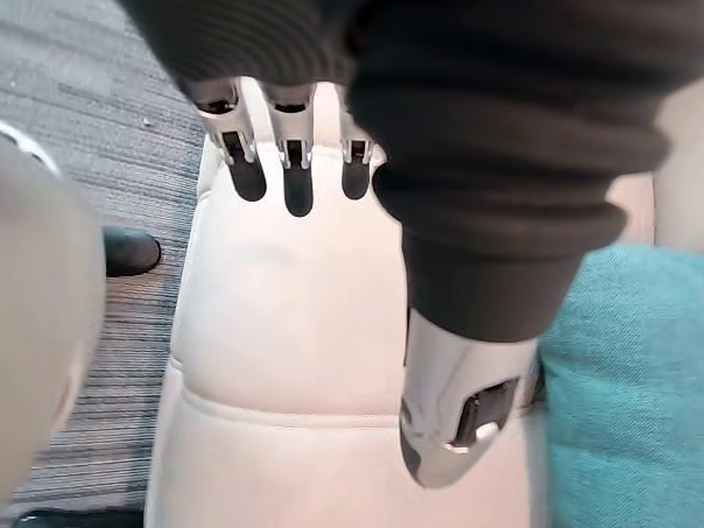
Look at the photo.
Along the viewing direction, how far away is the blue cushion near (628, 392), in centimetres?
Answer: 25.8 centimeters, roughly.
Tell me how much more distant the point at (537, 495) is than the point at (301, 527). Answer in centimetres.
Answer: Depth difference is 7.7 centimeters.
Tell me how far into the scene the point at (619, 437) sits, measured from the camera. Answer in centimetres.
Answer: 25.9 centimeters.
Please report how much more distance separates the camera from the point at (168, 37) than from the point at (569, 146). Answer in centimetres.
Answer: by 2.6 centimeters
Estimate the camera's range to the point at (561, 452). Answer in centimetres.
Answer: That's 29.6 centimeters.
